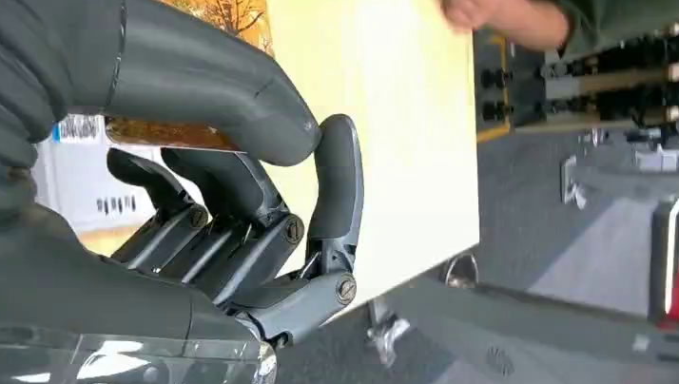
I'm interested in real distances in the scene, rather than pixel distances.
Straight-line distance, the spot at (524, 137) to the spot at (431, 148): 2.47 m.
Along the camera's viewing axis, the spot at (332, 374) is 1.55 m out.
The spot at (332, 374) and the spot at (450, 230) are 1.17 m apart.
